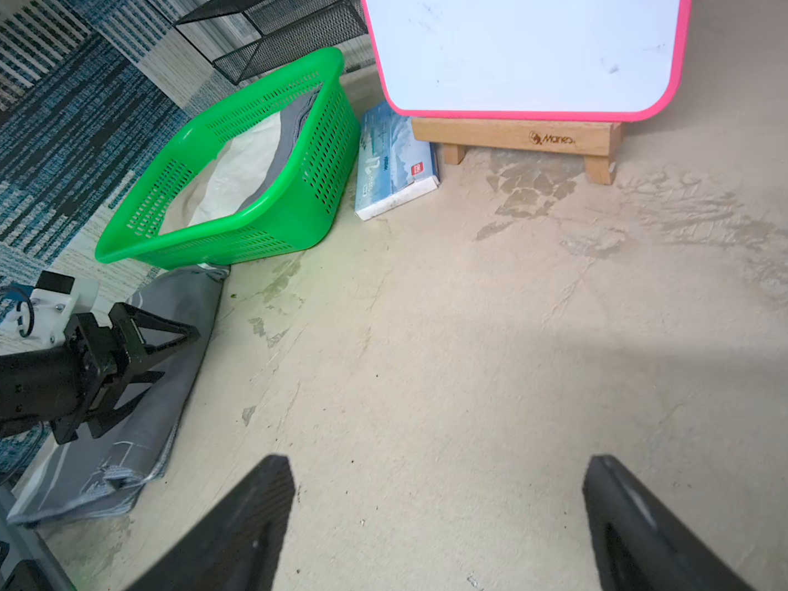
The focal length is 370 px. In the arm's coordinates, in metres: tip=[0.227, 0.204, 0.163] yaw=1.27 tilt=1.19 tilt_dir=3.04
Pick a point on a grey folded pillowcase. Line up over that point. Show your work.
Grey folded pillowcase: at (143, 444)
Spot straight below the gripper: (563, 540)
Offset right in the image ≈ -0.393 m
Offset up in the image ≈ 0.082 m
Image right, in the arm's axes = (cos(yaw), sin(yaw)) = (cos(1.27), sin(1.27)) = (0.296, 0.955)
Image up, in the arm's axes = (-sin(yaw), cos(yaw)) = (-0.955, 0.296)
Move = offset right × image right + offset up × image up = -0.393 × (0.296, 0.955) + 0.082 × (-0.955, 0.296) = (-0.195, -0.351) m
New position = tip + move = (0.227, 0.204) + (-0.195, -0.351) = (0.032, -0.147) m
Distance to move = √((-0.195)² + (-0.351)²) = 0.402 m
Lined up to begin with (within 0.02 m)? 0.402 ≥ 0.02, so no
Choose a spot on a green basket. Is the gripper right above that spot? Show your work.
Green basket: at (257, 240)
Spot straight below the gripper: (563, 540)
Offset right in the image ≈ -0.269 m
Offset up in the image ≈ 0.258 m
Image right, in the arm's axes = (cos(yaw), sin(yaw)) = (cos(1.27), sin(1.27)) = (0.296, 0.955)
Image up, in the arm's axes = (-sin(yaw), cos(yaw)) = (-0.955, 0.296)
Move = offset right × image right + offset up × image up = -0.269 × (0.296, 0.955) + 0.258 × (-0.955, 0.296) = (-0.326, -0.181) m
New position = tip + move = (0.227, 0.204) + (-0.326, -0.181) = (-0.099, 0.023) m
Distance to move = √((-0.326)² + (-0.181)²) = 0.373 m
Lined up (within 0.02 m)? 0.373 ≥ 0.02, so no
